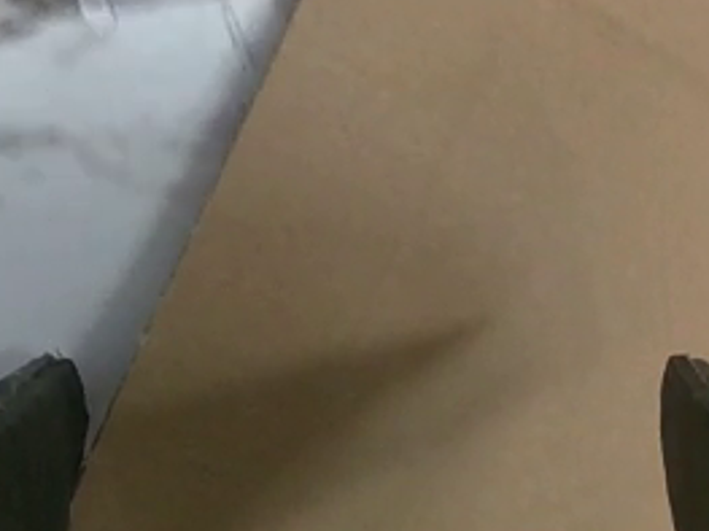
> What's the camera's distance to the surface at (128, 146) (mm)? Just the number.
149
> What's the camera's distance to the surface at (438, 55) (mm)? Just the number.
159
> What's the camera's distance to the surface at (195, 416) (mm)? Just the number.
162
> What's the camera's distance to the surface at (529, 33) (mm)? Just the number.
163
